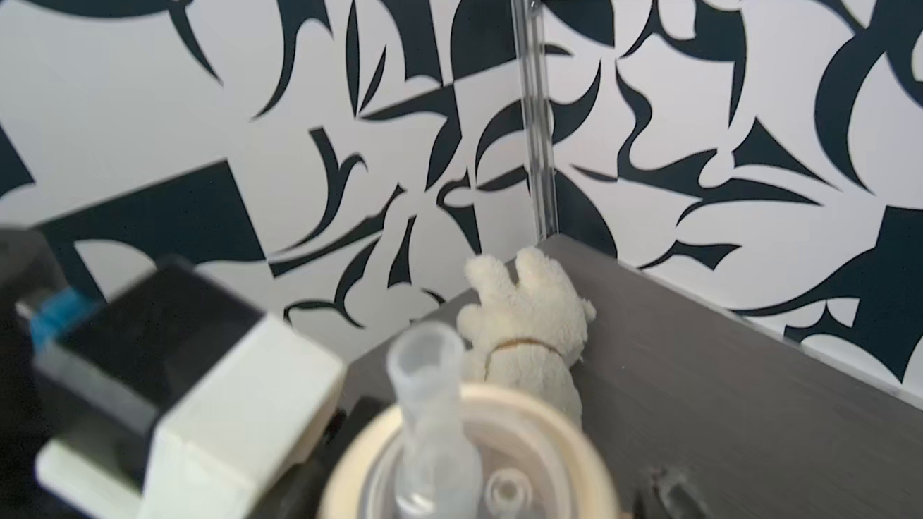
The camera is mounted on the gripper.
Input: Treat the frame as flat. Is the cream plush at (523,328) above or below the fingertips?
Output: Above
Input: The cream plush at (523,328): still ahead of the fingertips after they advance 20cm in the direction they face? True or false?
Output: True
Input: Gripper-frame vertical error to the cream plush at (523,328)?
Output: Down: 24.8cm
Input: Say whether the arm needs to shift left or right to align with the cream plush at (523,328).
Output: right
